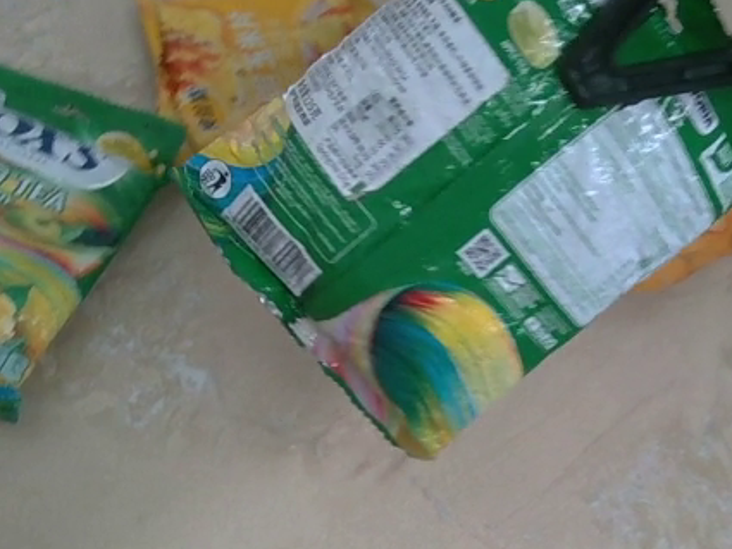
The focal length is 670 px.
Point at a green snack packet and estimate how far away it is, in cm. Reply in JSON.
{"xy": [424, 209], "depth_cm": 20.4}
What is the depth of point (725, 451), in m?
0.374
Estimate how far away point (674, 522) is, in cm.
34.7
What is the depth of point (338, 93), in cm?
19.9
